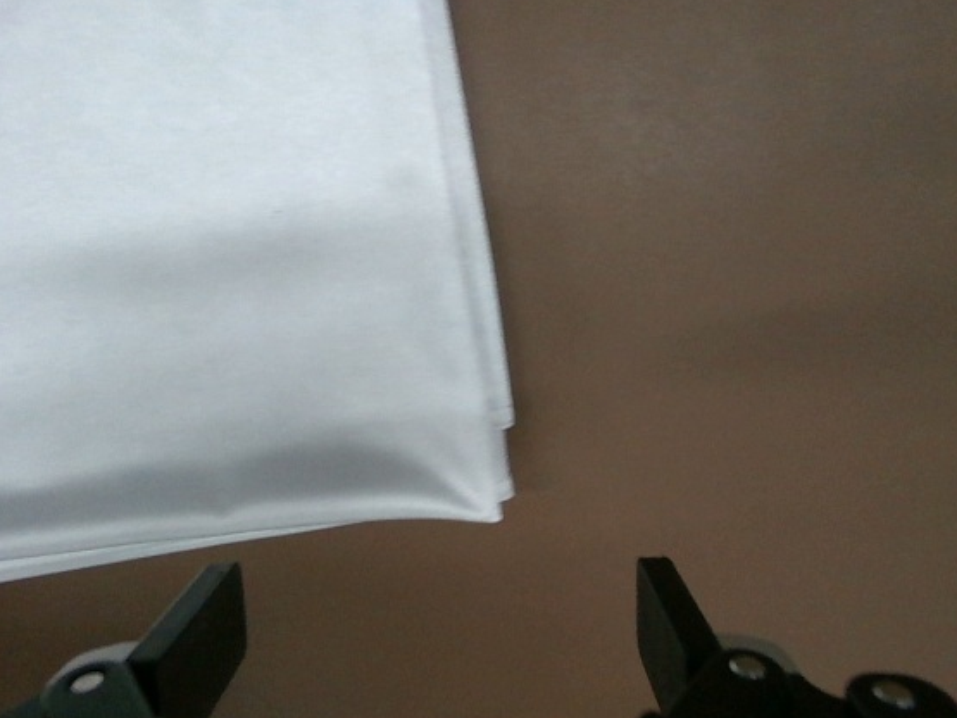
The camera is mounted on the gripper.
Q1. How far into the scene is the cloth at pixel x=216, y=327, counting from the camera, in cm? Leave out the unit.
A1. 31.1

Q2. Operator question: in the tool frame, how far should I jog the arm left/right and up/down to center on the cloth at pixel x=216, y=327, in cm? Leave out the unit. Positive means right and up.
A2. [-11.4, 4.2]

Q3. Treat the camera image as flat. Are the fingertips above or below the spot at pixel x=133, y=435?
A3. below

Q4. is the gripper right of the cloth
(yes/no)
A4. yes

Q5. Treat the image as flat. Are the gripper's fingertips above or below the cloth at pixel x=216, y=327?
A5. below

